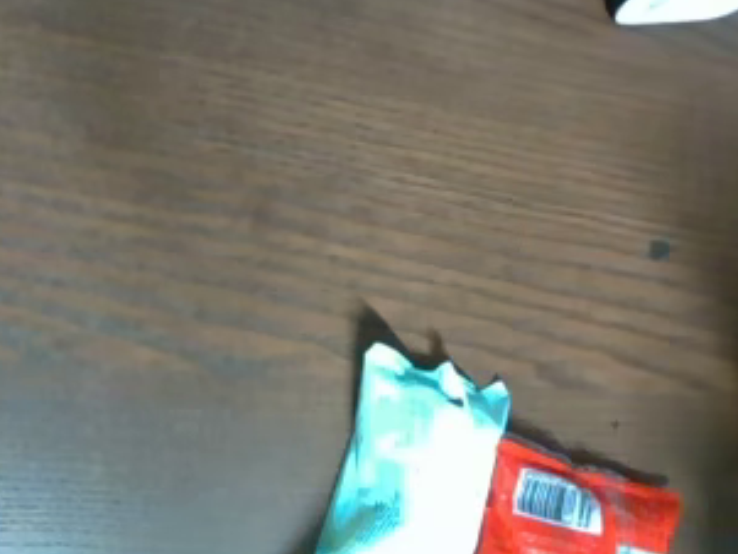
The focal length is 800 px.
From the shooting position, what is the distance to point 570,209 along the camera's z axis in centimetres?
41.8

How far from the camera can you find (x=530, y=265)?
16.07 inches

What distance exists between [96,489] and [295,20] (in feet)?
0.752

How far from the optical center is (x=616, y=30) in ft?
1.427

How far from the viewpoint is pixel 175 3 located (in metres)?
0.359

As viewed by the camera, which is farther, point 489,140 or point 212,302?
point 489,140

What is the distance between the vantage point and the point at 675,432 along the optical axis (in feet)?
1.407

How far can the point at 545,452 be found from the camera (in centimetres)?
38.4

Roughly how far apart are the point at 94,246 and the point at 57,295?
0.084 ft

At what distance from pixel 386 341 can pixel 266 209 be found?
84mm

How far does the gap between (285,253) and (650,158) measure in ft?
0.697

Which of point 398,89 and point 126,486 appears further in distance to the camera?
point 398,89

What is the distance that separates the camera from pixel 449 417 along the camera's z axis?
1.175 ft

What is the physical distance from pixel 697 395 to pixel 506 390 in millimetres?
119

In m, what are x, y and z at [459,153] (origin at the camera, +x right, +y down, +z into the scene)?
(0.046, -0.063, 0.400)

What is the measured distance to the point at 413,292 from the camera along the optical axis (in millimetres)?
387

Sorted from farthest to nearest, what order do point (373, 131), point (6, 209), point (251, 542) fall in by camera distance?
1. point (373, 131)
2. point (251, 542)
3. point (6, 209)

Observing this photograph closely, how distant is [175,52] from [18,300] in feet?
0.423

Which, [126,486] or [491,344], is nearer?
[126,486]

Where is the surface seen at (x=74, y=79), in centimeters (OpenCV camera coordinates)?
(-12.9, -8.7, 34.3)

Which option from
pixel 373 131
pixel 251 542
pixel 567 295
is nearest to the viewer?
pixel 251 542

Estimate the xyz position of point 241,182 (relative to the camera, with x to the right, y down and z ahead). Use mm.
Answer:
(-58, -43, 363)

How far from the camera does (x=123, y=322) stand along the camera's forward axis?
0.344 meters
